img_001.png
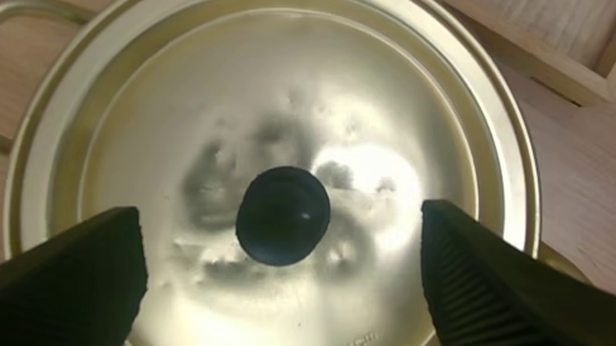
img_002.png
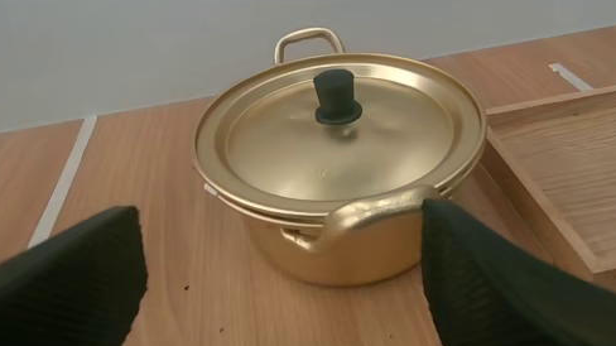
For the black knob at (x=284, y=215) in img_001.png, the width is 1 in.
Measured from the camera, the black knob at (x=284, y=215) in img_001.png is 6 in away.
